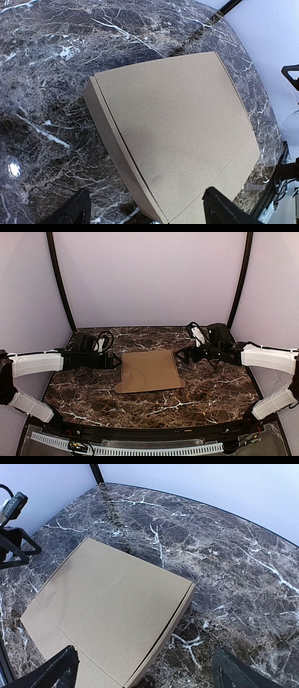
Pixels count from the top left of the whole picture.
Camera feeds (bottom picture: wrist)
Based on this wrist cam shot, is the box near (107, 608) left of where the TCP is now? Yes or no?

Yes

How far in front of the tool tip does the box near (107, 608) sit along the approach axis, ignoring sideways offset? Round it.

5 in

